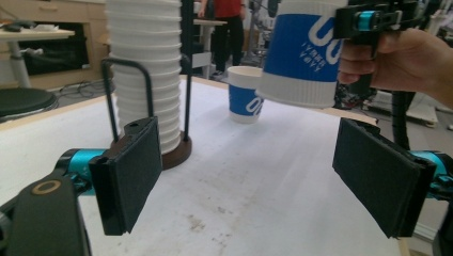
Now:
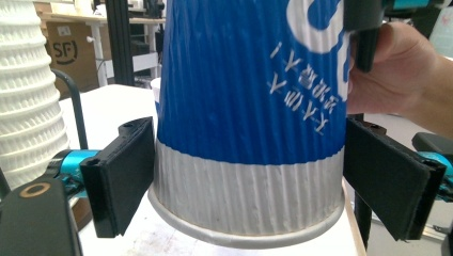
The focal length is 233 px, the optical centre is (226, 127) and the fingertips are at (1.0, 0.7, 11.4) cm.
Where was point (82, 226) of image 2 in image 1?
[183, 160]
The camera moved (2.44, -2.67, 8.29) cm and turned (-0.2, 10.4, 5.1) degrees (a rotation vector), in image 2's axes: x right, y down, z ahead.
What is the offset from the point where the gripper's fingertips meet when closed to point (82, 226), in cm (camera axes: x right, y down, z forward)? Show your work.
In image 1: (183, 160)
Lens distortion: small
Corrected for the turn = (183, 160) rotated by (0.2, -10.4, -5.1) degrees = (141, 167)
Parallax in x = 141 - 82 = 59 px
Pixels from centre = 141 - 226 = -85 px
Depth = (focal length * move right - pixels from centre * move ahead) / parallax = (233 * 2.44 - (-85) * 8.29) / 59 = (568.52 - (-704.65)) / 59 = 1273.17 / 59 = 21.6 cm
Right of the camera ~ -13.6 cm
Down from the camera ~ 9.3 cm
Offset = (right, down, depth) - fingertips = (-13.6, 9.3, 21.6) - (1.0, 0.7, 11.4) = (-14.6, 8.6, 10.2) cm
Would closing now pinch that exact spot? no
